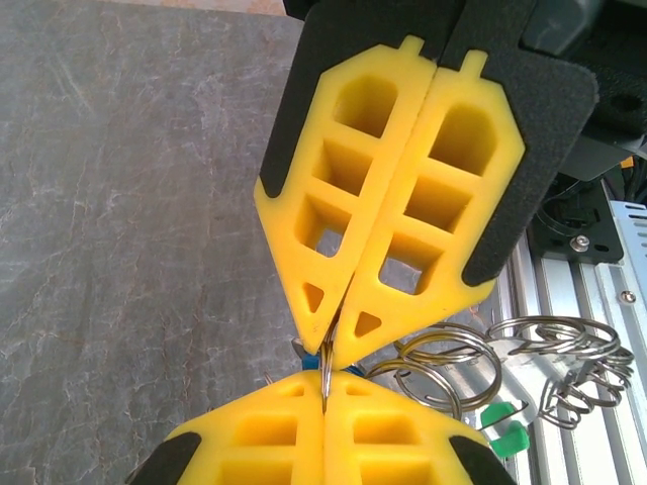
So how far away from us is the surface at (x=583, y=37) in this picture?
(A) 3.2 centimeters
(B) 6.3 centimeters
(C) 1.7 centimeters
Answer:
(B)
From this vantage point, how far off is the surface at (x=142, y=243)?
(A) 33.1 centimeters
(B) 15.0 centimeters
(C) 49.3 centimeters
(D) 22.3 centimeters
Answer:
(A)
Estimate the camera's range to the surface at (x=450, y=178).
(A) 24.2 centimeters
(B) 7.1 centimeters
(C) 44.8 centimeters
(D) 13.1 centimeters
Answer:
(B)
